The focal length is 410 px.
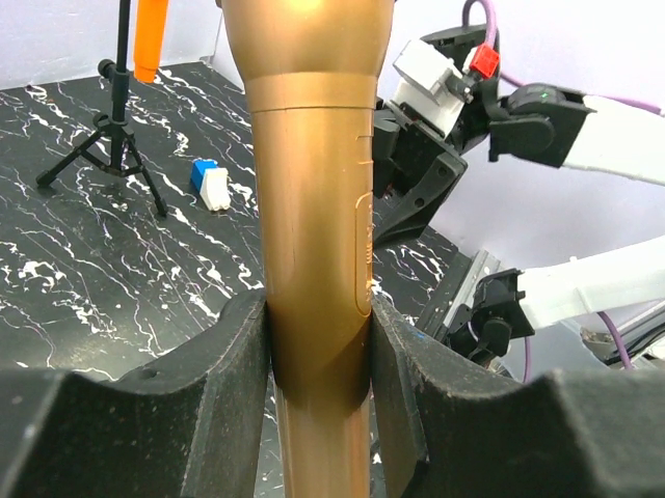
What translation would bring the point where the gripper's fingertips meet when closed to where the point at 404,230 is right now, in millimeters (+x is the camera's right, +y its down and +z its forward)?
(76, -38, 229)

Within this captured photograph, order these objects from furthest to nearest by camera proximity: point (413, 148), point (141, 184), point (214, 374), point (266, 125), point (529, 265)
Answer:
point (529, 265)
point (141, 184)
point (413, 148)
point (266, 125)
point (214, 374)

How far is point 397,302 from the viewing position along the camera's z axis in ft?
2.078

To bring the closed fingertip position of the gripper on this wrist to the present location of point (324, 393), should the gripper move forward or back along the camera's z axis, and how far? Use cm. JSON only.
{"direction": "back", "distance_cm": 2.6}

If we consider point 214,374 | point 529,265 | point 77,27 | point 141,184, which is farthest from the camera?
point 529,265

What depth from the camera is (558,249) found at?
2.469 ft

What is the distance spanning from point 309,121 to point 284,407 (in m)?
0.090

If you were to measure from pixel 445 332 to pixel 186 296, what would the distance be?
15.09 inches

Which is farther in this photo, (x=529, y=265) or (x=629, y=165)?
(x=529, y=265)

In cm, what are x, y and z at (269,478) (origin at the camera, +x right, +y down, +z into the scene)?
(-5.4, 22.2, 39.5)

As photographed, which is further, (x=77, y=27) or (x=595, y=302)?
(x=77, y=27)

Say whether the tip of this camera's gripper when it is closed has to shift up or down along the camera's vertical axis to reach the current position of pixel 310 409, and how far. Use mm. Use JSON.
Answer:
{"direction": "down", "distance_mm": 31}

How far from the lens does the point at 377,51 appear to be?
10.3 centimetres

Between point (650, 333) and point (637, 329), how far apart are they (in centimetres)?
2.5

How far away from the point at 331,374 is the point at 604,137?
0.370m

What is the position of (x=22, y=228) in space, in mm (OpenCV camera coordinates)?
(-353, -28, 469)

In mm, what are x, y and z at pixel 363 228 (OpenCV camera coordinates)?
(11, -7, 116)

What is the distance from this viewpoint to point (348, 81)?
100 mm

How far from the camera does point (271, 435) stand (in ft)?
1.392

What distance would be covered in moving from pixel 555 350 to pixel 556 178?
0.984ft

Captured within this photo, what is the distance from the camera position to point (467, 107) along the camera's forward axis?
1.237 feet

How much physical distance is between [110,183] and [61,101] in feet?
0.662

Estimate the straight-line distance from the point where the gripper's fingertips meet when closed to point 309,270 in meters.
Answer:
0.039

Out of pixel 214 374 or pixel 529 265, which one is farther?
pixel 529 265

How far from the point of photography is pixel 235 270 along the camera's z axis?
551 millimetres

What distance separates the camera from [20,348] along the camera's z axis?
386 millimetres

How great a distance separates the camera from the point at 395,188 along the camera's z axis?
15.73 inches
